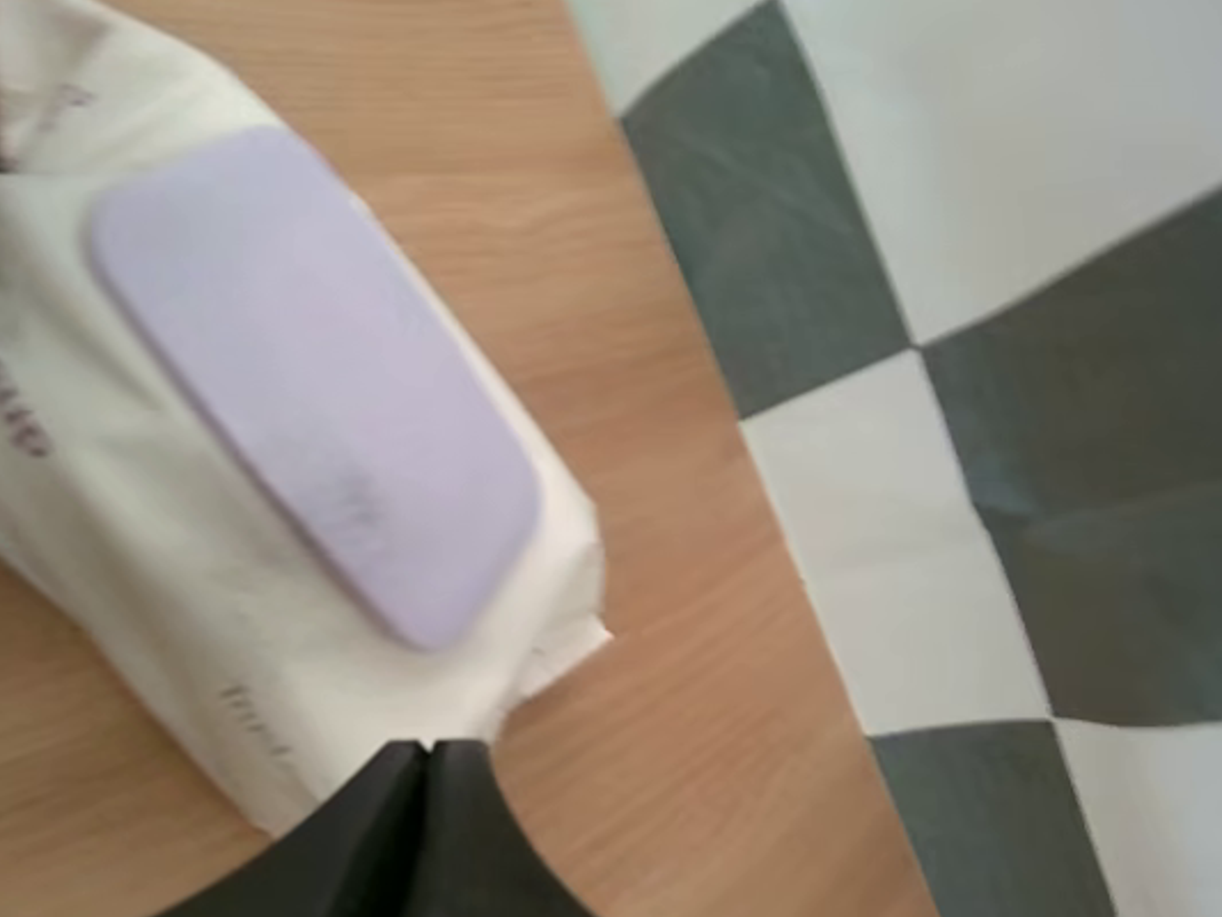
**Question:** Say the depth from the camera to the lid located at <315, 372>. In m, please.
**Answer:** 0.194 meters.

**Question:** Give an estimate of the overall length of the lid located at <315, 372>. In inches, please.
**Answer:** 4.6 inches.

